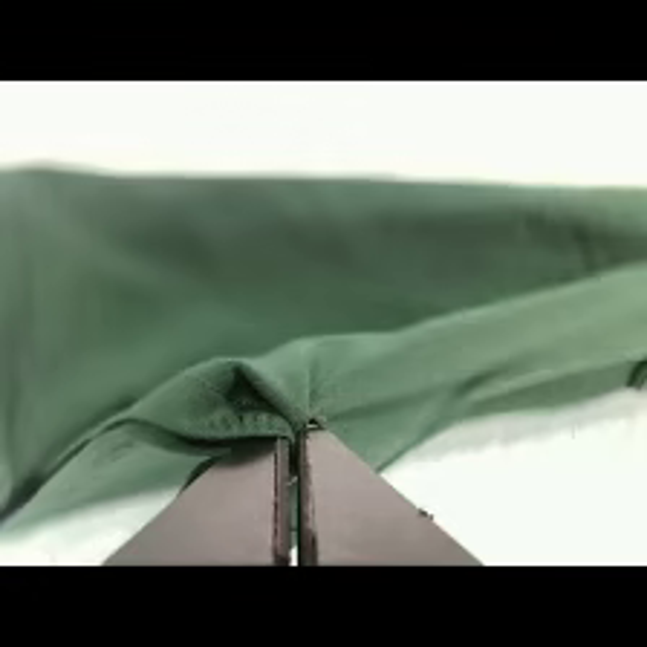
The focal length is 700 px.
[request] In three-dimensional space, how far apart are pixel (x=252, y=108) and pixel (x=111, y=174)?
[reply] Approximately 0.075 m.
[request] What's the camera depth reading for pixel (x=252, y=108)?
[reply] Approximately 0.315 m.
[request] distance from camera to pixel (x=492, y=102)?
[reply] Approximately 0.399 m.
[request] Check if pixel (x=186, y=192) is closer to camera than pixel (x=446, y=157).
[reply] Yes.
